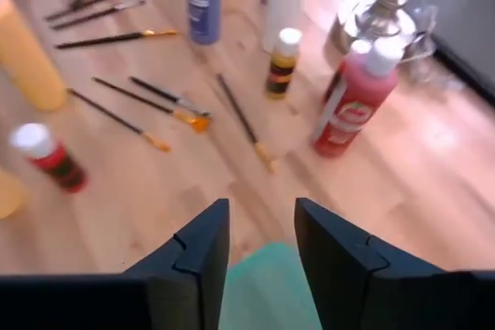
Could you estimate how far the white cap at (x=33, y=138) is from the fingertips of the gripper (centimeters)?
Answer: 25.1 cm
